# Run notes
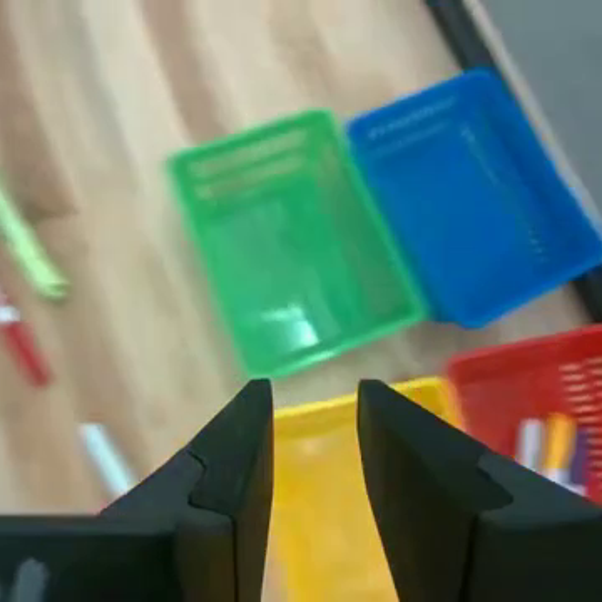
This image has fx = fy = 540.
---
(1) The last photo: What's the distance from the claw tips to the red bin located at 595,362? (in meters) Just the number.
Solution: 0.30
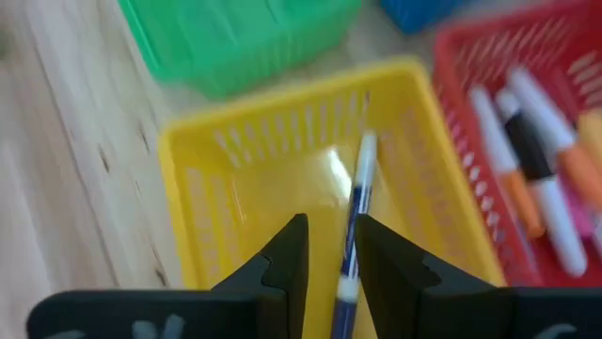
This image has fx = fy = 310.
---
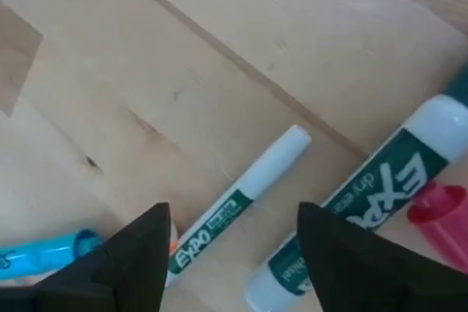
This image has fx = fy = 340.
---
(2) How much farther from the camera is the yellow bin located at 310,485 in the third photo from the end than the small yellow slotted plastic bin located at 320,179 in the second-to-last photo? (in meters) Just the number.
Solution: 0.17
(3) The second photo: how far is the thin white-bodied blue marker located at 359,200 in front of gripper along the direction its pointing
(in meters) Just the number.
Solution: 0.05
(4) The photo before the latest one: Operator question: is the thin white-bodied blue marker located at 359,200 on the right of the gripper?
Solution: yep
